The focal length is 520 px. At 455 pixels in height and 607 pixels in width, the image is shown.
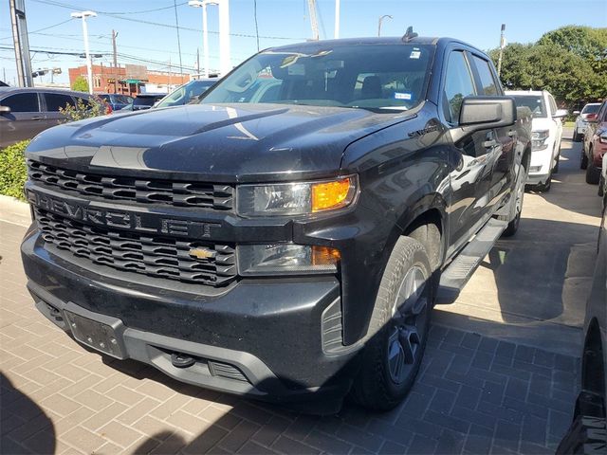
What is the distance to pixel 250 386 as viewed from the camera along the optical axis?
2199mm

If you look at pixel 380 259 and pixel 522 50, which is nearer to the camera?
pixel 380 259

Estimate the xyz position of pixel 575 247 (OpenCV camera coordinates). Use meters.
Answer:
(3.13, 0.23, 6.02)

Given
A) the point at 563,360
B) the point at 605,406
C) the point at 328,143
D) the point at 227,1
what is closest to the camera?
the point at 605,406

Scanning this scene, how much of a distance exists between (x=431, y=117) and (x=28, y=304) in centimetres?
343

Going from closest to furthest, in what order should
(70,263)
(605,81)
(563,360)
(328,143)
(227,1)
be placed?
(328,143) < (70,263) < (563,360) < (227,1) < (605,81)

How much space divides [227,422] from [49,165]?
160cm

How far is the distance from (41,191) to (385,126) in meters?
1.81

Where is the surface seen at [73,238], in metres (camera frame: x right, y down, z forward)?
(-1.16, 0.06, 2.64)

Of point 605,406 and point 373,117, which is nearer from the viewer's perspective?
point 605,406

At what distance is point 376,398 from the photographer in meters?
2.56

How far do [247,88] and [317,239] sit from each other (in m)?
2.19

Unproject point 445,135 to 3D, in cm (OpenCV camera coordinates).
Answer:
(87, -57, 320)

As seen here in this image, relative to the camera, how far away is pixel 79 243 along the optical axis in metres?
2.61

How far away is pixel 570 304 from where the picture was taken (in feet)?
14.4

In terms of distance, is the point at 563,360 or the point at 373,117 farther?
the point at 563,360

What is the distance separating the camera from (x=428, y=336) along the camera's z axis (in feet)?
11.4

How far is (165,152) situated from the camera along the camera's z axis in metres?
2.21

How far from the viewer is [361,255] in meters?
2.17

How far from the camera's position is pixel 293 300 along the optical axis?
206 centimetres

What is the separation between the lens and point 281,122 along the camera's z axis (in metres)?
2.58

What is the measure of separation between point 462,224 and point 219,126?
78.1 inches

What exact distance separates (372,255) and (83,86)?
205ft
